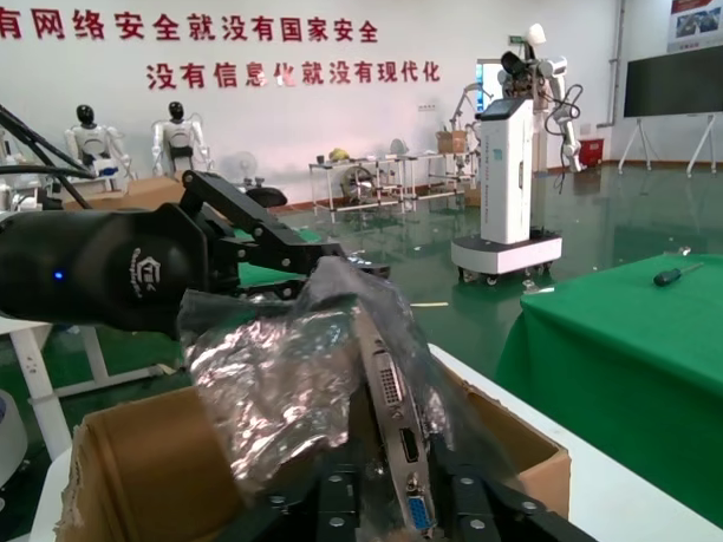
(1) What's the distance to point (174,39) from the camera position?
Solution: 5432 millimetres
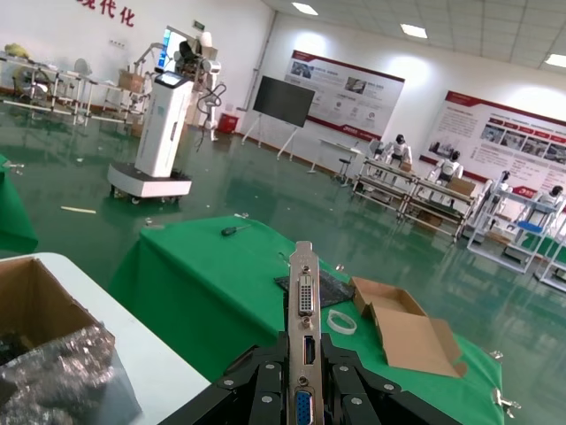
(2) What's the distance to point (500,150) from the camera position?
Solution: 6743 millimetres
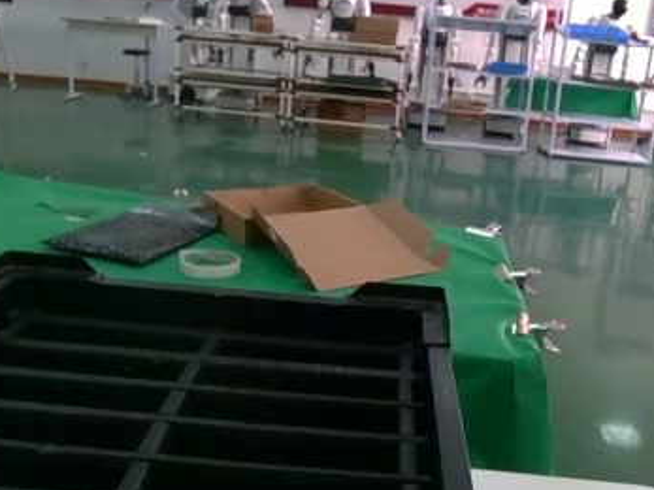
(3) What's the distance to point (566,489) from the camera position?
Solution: 594 millimetres
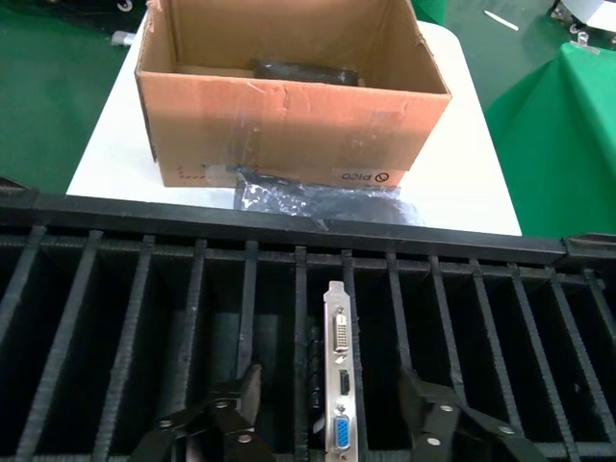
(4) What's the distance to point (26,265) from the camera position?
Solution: 246 millimetres
